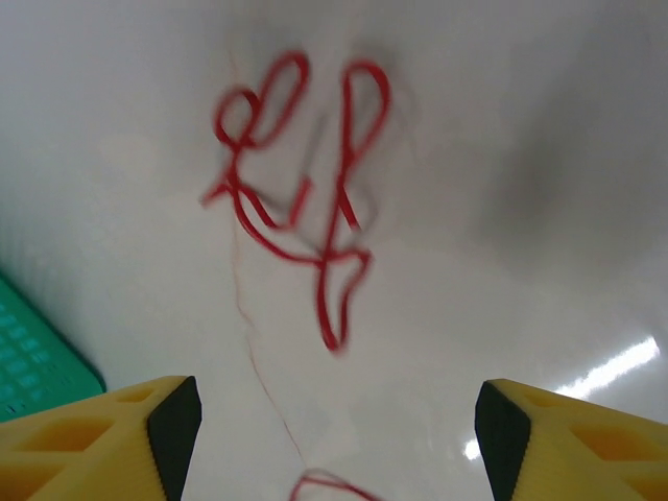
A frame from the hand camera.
Looking down the gripper's axis, the fingertips are behind the teal basket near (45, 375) by 4.1 inches.
The side of the gripper that the teal basket is on is the left.
